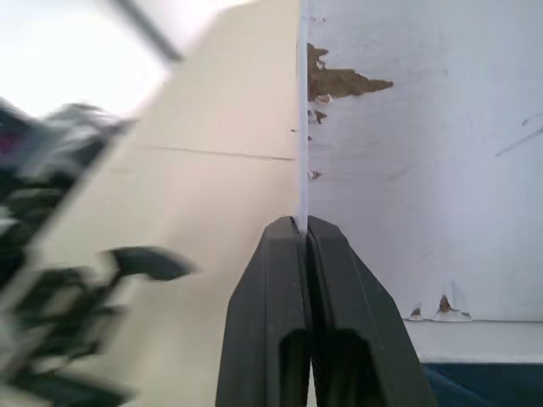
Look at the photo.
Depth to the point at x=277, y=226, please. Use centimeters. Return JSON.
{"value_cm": 8.6}

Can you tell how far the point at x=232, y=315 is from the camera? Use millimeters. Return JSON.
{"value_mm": 64}

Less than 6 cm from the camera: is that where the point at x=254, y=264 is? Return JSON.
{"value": false}

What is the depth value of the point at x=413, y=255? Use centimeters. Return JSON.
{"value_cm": 11.2}

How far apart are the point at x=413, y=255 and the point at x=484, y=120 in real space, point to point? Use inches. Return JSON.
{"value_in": 2.3}

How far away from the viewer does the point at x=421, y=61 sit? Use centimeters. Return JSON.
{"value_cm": 13.1}

